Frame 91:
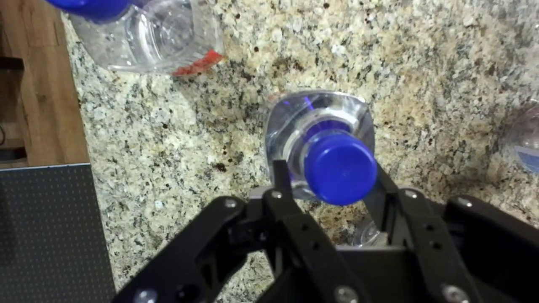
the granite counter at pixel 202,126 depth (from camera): 0.304 metres.
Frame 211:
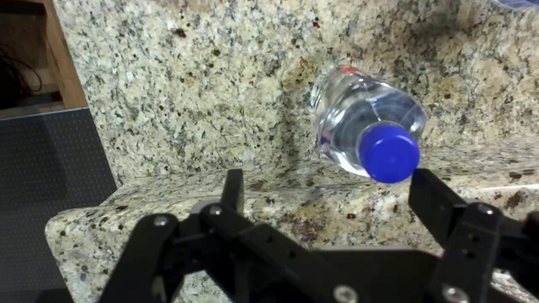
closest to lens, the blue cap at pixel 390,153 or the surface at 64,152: The blue cap at pixel 390,153.
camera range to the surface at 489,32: 0.299 metres.
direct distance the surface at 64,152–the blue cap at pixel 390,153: 1.541 metres.
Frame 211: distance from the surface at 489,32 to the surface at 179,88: 0.320 metres.
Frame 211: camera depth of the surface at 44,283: 1.656 metres.
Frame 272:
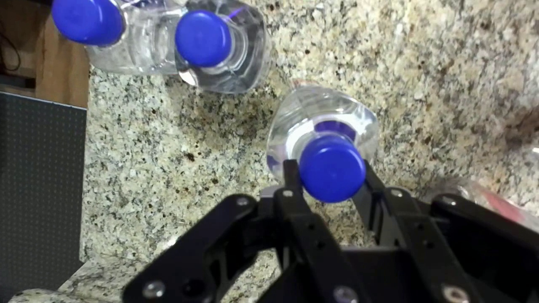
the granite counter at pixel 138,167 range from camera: 0.381 metres.
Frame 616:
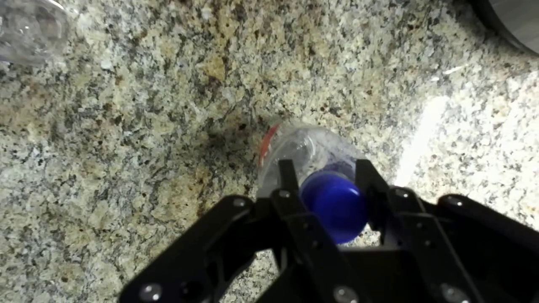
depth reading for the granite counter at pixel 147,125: 0.304 metres.
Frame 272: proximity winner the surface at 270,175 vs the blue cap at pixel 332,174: The blue cap at pixel 332,174.
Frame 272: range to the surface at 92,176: 0.386 metres.
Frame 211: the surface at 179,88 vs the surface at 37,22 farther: The surface at 37,22.
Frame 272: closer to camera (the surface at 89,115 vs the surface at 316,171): The surface at 316,171.
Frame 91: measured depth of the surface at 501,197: 0.325 metres.
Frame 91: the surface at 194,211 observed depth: 0.323 metres.
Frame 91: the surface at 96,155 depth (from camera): 0.308 metres.
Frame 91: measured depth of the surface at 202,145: 0.308 metres.
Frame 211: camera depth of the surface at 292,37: 0.316 metres.
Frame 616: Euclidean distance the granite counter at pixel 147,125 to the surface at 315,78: 0.173 metres.
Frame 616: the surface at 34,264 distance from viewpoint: 0.318 metres.
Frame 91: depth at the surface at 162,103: 0.299 metres.
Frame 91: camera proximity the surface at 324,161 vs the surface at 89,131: The surface at 324,161.
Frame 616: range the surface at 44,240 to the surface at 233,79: 0.254 metres.
